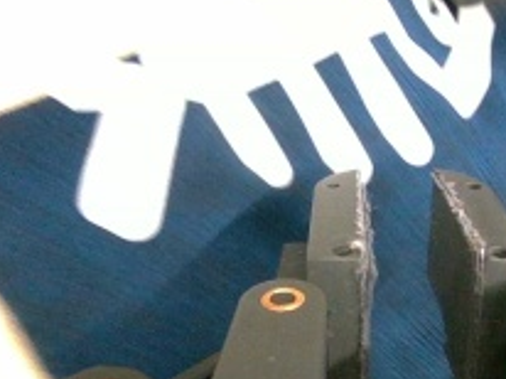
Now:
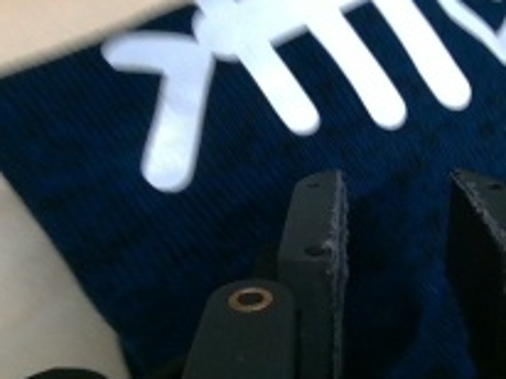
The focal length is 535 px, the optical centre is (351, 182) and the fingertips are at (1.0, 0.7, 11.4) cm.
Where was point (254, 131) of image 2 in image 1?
[222, 180]
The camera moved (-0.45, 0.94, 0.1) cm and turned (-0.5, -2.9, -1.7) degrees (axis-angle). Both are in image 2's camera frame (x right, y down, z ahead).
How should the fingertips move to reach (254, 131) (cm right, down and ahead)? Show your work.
In image 1: (222, 180)
Lens distortion: small
With the camera's turn undone = (222, 180) rotated by (0.5, 2.9, 1.7) degrees = (250, 172)
Shift in y = 172 − 131 = 41 px
Pixels from centre = 172 − 182 = -10 px
Depth = (focal length × move down − pixels from centre × move ahead) / shift = (535 × 0.94 − (-10) × 0.1) / 41 = (502.9 − (-1)) / 41 = 503.9 / 41 = 12.3 cm
Right of the camera = (x − centre x) × depth / focal length = (254 − 351) × 12.3 / 535 = -2.2 cm
Down from the camera = (y − centre y) × depth / focal length = (131 − 182) × 12.3 / 535 = -1.2 cm
Offset = (right, down, depth) − fingertips = (-2.2, -1.2, 12.3) − (1.0, 0.7, 11.4) = (-3.2, -1.9, 0.9) cm
Is that point where the fingertips would close? maybe
